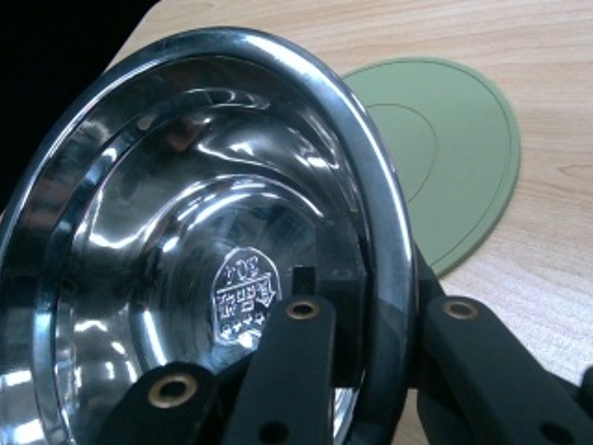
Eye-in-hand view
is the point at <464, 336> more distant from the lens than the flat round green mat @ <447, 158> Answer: no
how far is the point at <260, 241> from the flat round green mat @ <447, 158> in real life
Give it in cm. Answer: 10.4 centimeters
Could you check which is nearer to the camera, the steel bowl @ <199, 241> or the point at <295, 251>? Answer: the point at <295, 251>
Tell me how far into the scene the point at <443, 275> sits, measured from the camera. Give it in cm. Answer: 17.5 centimeters
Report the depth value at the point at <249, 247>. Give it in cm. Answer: 16.6 centimeters
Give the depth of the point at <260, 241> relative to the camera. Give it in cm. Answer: 16.4 centimeters
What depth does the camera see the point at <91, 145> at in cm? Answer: 16.6 centimeters
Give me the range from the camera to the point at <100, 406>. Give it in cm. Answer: 16.0 centimeters
